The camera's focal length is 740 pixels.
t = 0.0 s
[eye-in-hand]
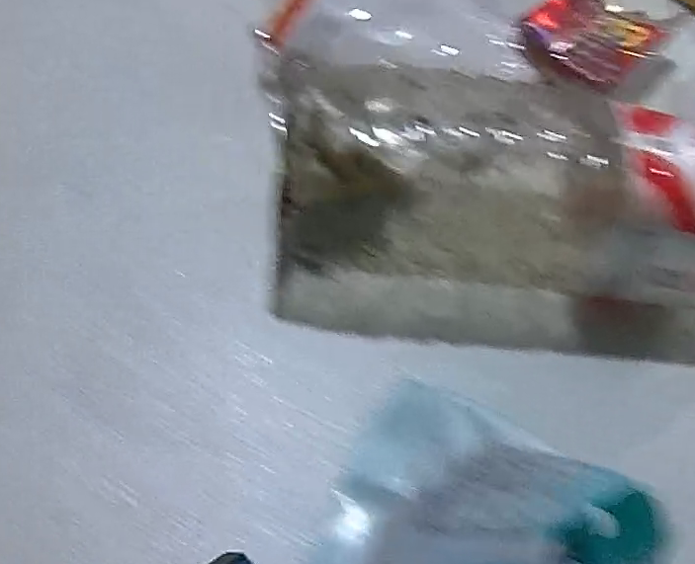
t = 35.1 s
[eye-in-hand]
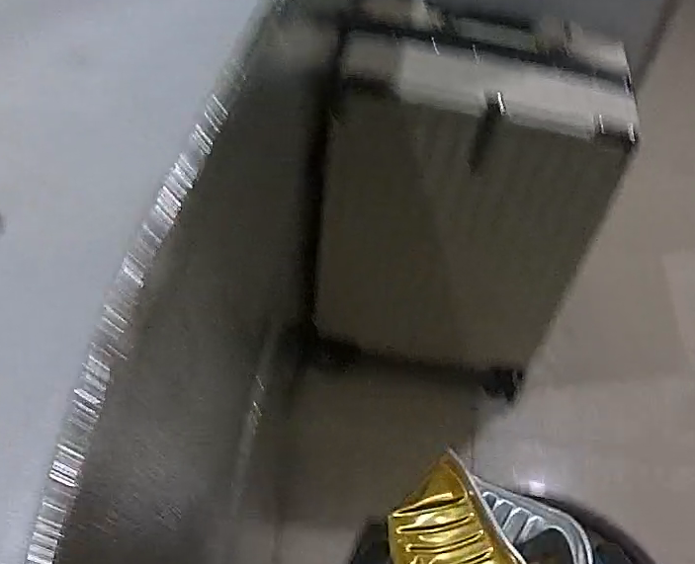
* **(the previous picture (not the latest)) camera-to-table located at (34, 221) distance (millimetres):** 256
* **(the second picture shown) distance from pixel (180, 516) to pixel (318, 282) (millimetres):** 633
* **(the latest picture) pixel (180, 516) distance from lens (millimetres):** 421
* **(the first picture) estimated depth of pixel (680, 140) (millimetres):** 225
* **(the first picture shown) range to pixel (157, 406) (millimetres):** 225
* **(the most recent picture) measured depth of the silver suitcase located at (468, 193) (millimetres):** 857
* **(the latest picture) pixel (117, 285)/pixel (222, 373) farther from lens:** pixel (222, 373)
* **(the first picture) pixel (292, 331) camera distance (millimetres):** 243
